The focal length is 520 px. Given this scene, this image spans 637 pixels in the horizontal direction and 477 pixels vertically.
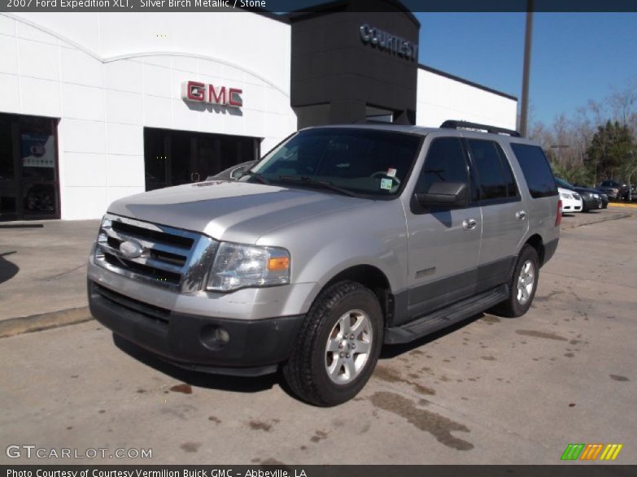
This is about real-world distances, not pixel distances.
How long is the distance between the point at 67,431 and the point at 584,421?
333 cm

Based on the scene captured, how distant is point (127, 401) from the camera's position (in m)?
3.54

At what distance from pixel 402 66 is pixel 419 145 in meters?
15.7

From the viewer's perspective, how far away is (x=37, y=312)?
16.5ft

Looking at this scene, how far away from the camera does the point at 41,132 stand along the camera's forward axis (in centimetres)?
1219

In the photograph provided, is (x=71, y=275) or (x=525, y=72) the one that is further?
(x=525, y=72)

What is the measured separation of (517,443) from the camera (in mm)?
3217

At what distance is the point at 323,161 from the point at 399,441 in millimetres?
2374

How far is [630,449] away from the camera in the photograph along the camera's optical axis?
10.5 ft

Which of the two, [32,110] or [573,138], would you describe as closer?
[32,110]

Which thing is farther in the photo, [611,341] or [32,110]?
[32,110]

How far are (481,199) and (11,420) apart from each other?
4.16m

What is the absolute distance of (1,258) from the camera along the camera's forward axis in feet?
24.6

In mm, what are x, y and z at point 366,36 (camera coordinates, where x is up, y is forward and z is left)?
(6535, 16913, -1548)

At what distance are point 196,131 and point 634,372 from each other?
1291cm

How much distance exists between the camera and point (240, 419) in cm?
336

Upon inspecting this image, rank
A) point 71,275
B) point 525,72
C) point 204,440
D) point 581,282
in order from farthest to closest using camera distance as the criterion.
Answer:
point 525,72 → point 581,282 → point 71,275 → point 204,440

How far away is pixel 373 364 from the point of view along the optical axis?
3.82 m

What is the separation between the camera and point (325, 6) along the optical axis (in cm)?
1726

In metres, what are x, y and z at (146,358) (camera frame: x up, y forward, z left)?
(-0.98, 4.26, 1.39)

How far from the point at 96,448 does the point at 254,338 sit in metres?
1.08

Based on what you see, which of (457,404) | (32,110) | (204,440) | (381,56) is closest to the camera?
(204,440)

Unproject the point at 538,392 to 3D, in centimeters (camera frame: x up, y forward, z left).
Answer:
(-117, 396, -167)
